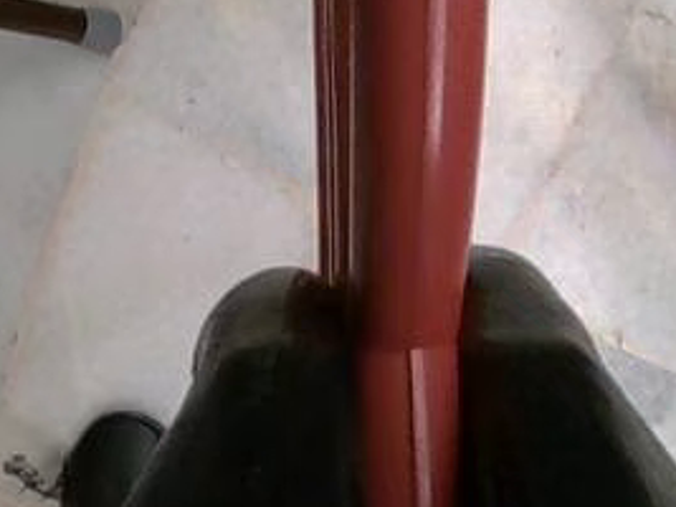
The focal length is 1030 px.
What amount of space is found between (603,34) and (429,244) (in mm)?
601

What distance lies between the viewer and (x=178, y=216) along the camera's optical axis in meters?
0.61

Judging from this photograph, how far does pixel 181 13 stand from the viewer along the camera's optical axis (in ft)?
2.02

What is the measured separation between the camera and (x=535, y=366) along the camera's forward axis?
7.1cm

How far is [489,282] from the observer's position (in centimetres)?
8.1

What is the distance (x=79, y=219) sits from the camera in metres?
0.61

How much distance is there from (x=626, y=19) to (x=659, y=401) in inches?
9.22

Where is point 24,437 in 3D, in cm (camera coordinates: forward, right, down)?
(59.9, -18.9, 11.1)

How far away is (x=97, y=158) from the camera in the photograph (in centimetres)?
61.0

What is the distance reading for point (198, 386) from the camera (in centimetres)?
7.1

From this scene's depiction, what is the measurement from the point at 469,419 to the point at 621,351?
23.09 inches

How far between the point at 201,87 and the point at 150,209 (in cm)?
8.0

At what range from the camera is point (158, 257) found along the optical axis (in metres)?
0.61

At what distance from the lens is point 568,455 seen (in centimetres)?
6.4

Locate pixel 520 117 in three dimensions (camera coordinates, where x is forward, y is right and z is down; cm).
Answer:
(63.1, 11.0, -8.1)

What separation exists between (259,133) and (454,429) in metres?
0.56

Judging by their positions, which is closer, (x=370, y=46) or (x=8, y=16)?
(x=370, y=46)

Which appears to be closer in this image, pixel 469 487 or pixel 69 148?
pixel 469 487

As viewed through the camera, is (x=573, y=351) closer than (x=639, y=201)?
Yes

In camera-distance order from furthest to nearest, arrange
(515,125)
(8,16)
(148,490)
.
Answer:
(515,125) > (8,16) > (148,490)

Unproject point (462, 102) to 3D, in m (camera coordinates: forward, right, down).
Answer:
(0.071, 0.008, -0.010)

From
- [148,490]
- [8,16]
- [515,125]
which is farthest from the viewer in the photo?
[515,125]

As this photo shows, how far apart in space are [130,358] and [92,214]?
0.09 metres
